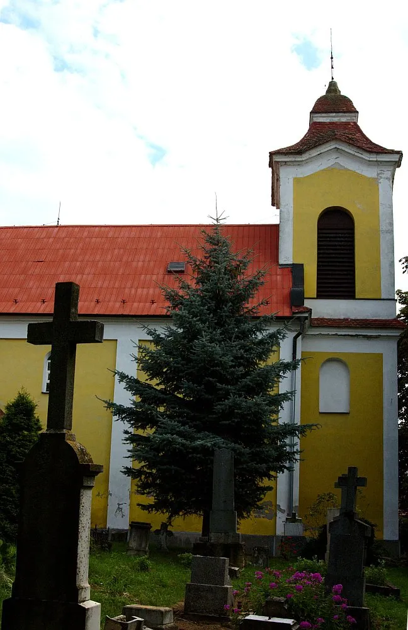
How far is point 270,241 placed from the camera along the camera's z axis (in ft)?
72.6

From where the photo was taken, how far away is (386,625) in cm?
917

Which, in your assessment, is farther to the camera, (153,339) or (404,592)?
(153,339)

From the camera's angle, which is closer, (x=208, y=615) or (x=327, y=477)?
(x=208, y=615)

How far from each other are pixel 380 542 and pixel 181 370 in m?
7.42

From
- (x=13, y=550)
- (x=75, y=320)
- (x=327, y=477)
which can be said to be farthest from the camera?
(x=327, y=477)

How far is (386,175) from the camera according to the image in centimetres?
2134

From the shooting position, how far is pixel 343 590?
9.23m

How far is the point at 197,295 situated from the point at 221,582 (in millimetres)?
7786

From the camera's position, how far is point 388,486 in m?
18.9

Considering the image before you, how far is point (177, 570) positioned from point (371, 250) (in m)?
11.7

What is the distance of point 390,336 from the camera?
65.0ft

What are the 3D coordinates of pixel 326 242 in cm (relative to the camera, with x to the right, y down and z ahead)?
(358, -211, 2120)

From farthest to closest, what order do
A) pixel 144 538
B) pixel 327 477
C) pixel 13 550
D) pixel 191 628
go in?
1. pixel 327 477
2. pixel 144 538
3. pixel 13 550
4. pixel 191 628

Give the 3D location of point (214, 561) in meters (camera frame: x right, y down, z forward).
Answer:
(0.13, 3.07, 9.06)

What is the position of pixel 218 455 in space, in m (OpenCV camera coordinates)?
(0.22, 2.16, 11.11)

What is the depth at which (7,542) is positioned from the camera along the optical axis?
12.4 m

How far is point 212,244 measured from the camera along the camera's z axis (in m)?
16.5

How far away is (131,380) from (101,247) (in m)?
8.00

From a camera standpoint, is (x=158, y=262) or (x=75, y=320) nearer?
(x=75, y=320)

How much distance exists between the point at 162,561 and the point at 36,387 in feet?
25.1

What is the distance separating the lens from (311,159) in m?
21.6

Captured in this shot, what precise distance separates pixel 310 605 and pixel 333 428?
11588mm
